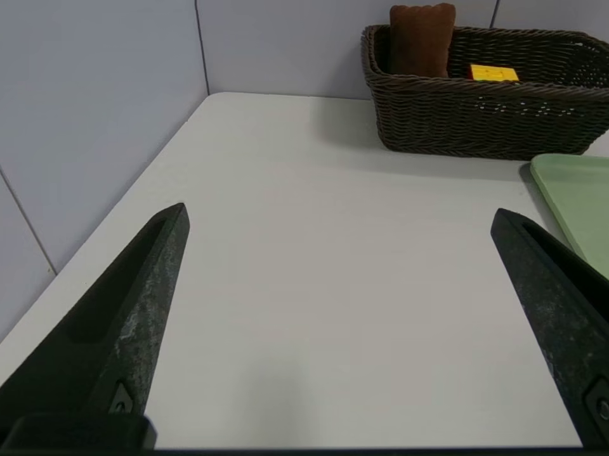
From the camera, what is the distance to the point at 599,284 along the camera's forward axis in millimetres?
87

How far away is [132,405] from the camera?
0.260ft

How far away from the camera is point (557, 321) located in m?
0.091

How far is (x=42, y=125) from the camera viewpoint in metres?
0.308

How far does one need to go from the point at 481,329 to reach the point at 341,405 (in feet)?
0.389

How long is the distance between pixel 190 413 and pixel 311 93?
0.504m

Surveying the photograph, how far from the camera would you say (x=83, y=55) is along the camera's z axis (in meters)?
0.347

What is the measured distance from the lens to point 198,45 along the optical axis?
0.596 metres

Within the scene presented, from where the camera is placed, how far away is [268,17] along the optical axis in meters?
0.569

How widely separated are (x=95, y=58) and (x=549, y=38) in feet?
1.754

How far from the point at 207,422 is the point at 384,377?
0.367ft

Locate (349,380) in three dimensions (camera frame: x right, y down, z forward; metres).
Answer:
(0.029, 0.098, 0.259)

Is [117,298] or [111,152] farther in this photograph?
[111,152]

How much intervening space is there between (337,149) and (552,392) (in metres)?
0.337

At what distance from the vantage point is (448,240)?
1.199 ft

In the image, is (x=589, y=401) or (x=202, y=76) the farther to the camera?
(x=202, y=76)

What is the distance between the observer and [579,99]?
1.279 feet

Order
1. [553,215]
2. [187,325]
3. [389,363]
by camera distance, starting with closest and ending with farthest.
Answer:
1. [389,363]
2. [187,325]
3. [553,215]

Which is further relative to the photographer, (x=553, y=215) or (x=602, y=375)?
(x=553, y=215)

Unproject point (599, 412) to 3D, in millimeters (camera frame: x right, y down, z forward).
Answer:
(57, 36, 77)

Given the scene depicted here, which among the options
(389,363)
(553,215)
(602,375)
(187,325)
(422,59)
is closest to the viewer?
(602,375)

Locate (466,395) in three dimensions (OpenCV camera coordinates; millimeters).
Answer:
(101, 104, 250)

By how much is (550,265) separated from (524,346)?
21.8 cm
